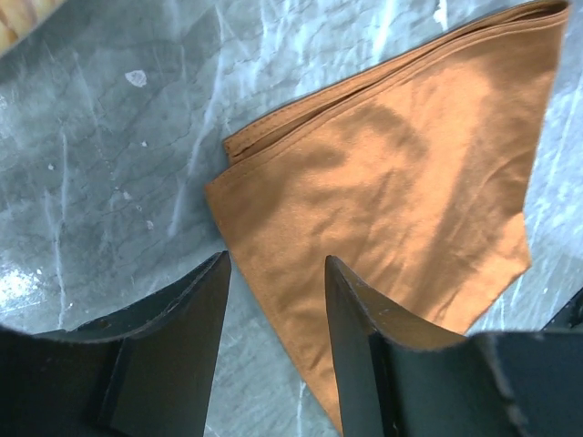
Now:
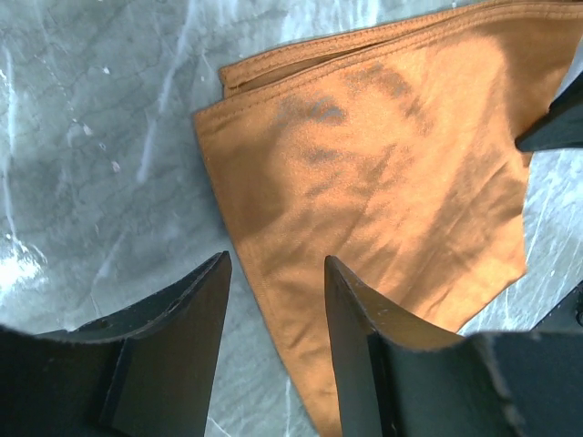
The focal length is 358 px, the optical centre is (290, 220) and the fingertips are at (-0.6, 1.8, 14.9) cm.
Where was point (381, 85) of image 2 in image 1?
[372, 123]
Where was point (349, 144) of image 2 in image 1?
[347, 181]
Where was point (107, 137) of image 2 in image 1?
[143, 199]
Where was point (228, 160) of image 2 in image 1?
[238, 218]
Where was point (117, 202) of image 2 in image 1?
[150, 255]
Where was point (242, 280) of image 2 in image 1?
[259, 316]
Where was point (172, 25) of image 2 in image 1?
[200, 100]
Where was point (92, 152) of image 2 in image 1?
[130, 214]
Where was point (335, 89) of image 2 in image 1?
[329, 137]
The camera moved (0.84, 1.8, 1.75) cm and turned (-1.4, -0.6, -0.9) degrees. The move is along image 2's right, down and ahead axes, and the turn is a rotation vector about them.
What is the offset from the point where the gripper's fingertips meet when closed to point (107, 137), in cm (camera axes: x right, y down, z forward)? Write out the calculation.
Match in image 1: (143, 199)
Lens distortion: small
Without the rotation = (143, 199) rotated by (1.4, 0.6, 0.9) degrees = (148, 188)
Disparity in y = 188 - 137 = 51 px
Pixels from centre = 188 - 220 = -32 px
Depth = (focal length * move down - pixels from centre * move ahead) / disparity = (358 * 1.8 - (-32) * 1.75) / 51 = (644.4 - (-56)) / 51 = 700.4 / 51 = 13.7 cm
Right of the camera = (x - centre x) * depth / focal length = (107 - 290) * 13.7 / 358 = -7.0 cm
Down from the camera = (y - centre y) * depth / focal length = (137 - 220) * 13.7 / 358 = -3.2 cm
Offset = (right, down, depth) - fingertips = (-7.0, -3.2, 13.7) - (-0.6, 1.8, 14.9) = (-6.4, -5.0, -1.2) cm
Between the fingers? no
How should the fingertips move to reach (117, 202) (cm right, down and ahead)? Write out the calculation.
Match in image 1: (150, 255)
Lens distortion: small
Without the rotation = (150, 255) rotated by (1.4, 0.6, 0.9) degrees = (154, 244)
Disparity in y = 244 - 202 = 42 px
Pixels from centre = 244 - 220 = 24 px
Depth = (focal length * move down - pixels from centre * move ahead) / disparity = (358 * 1.8 - 24 * 1.75) / 42 = (644.4 - 42) / 42 = 602.4 / 42 = 14.3 cm
Right of the camera = (x - centre x) * depth / focal length = (117 - 290) * 14.3 / 358 = -6.9 cm
Down from the camera = (y - centre y) * depth / focal length = (202 - 220) * 14.3 / 358 = -0.7 cm
Offset = (right, down, depth) - fingertips = (-6.9, -0.7, 14.3) - (-0.6, 1.8, 14.9) = (-6.3, -2.5, -0.6) cm
Between the fingers? no
